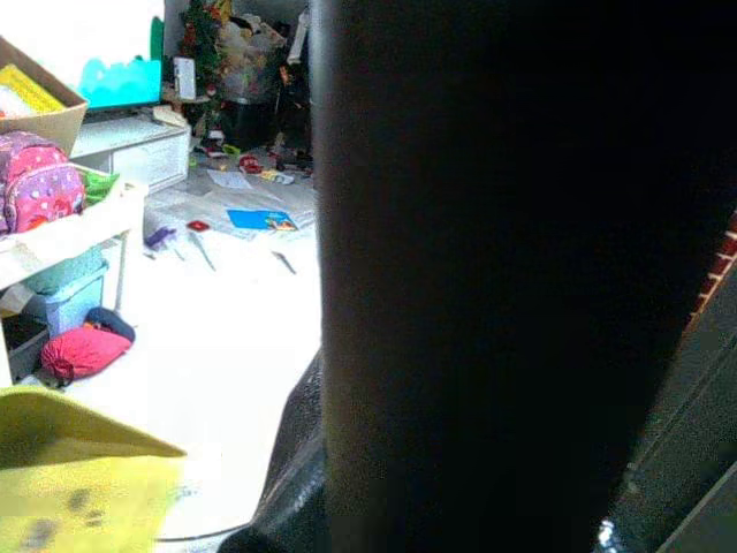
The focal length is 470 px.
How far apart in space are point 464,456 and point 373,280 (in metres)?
0.029

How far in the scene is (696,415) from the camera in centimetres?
44.2

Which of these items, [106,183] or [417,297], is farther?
[106,183]

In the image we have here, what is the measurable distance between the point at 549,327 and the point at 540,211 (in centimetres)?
1.5

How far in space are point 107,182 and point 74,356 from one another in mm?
405

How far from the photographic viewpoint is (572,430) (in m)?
0.065

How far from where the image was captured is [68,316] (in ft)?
3.719

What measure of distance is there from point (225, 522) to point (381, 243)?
3.241 feet

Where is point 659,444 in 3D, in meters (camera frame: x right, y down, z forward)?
(0.293, 0.173, 0.467)

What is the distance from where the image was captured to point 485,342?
0.062 metres

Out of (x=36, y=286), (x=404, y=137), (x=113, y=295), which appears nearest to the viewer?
(x=404, y=137)

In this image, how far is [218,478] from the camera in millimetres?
958

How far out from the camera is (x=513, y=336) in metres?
0.061

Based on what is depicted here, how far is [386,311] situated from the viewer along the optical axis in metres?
0.062

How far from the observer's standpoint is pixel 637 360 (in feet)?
0.204

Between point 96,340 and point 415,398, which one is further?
point 96,340

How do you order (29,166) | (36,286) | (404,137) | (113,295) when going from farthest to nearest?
(113,295) > (36,286) > (29,166) > (404,137)

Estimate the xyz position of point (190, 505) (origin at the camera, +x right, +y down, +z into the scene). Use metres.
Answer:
(-0.339, 0.448, 0.894)

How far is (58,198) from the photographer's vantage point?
89.8cm

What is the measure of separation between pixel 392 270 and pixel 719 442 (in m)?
0.533

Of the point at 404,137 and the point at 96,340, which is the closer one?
the point at 404,137

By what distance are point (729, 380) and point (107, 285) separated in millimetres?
1329

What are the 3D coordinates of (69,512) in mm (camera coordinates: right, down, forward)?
(-305, 246, 479)
